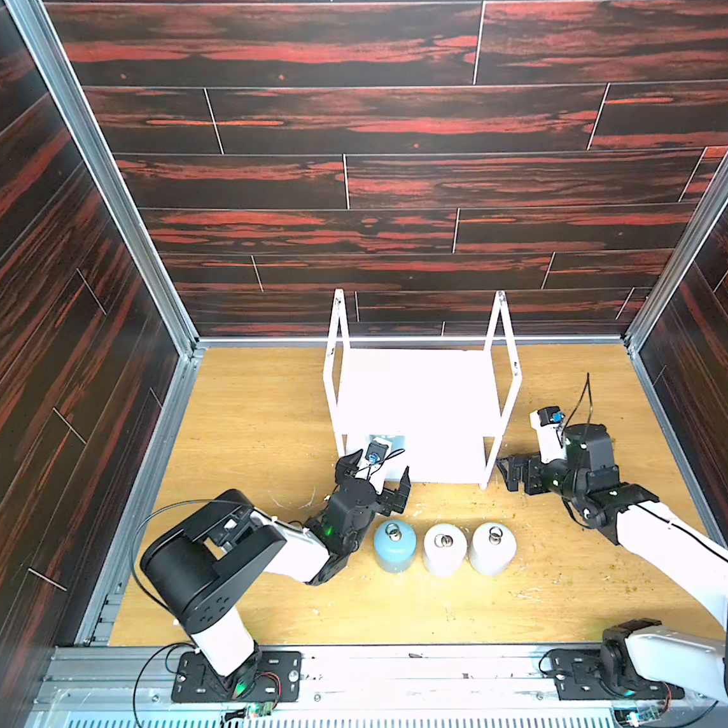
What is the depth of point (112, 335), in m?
0.938
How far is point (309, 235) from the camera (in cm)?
100.3
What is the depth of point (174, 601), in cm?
45.8
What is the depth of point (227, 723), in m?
0.734
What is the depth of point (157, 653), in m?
0.702
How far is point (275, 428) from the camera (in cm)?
108.3
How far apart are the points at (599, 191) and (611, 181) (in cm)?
2.6
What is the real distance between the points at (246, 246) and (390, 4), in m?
0.526
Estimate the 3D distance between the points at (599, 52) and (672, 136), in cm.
22.6
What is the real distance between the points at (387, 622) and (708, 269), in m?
0.984
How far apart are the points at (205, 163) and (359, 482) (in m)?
0.669
